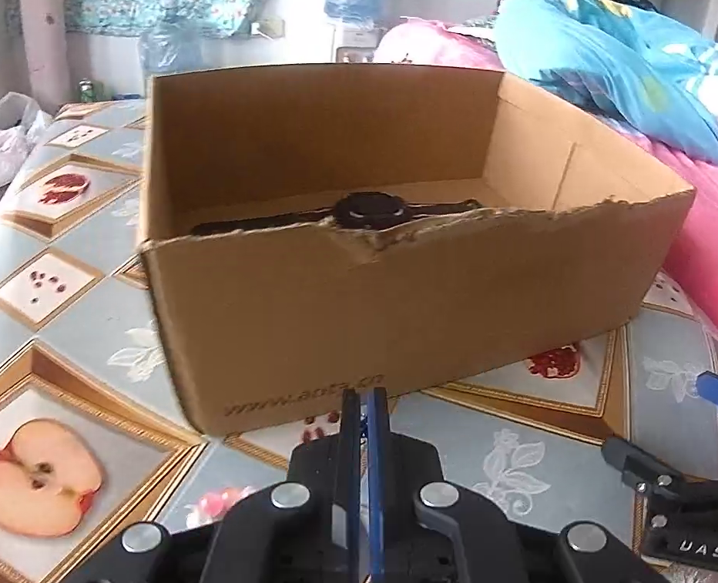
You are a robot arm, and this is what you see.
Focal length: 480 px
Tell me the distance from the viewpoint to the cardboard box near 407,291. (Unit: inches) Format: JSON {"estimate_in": 7.4}
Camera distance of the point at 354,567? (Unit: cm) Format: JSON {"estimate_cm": 6.9}
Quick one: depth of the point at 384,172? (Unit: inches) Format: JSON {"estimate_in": 16.0}
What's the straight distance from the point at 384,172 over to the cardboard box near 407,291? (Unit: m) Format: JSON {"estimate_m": 0.241}
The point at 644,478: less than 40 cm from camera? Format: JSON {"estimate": true}
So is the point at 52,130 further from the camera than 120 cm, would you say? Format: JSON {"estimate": false}
